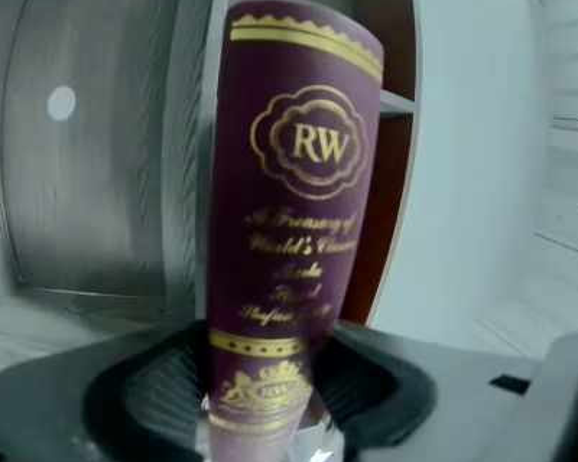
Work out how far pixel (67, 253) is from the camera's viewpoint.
Approximately 23.6 centimeters.

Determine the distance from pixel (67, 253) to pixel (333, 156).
Looks like 39.5 centimeters.

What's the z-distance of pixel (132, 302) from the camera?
Approximately 28.3 centimeters.

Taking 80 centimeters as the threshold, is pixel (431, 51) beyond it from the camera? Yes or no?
no

